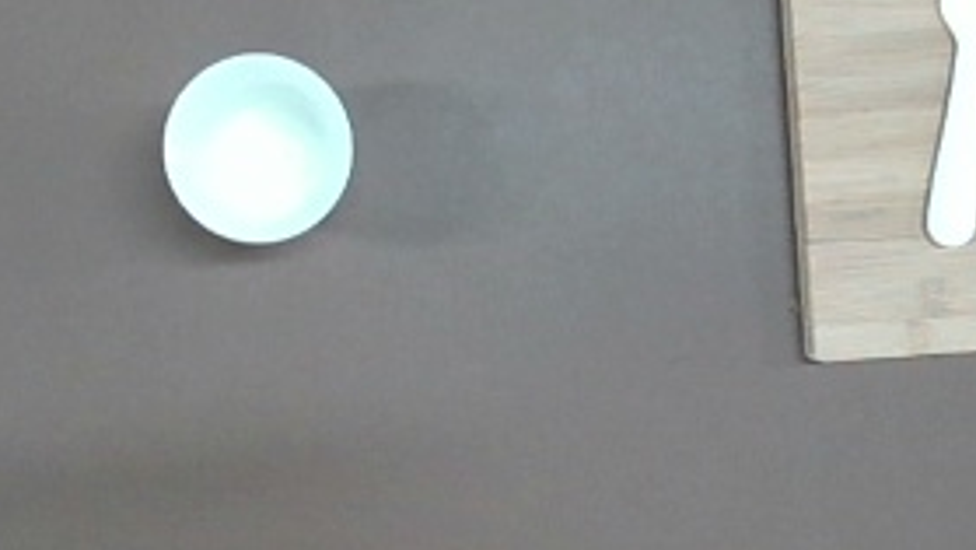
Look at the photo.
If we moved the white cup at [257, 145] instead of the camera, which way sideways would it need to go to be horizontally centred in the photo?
Right.
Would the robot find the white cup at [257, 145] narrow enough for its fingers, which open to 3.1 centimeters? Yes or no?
No.
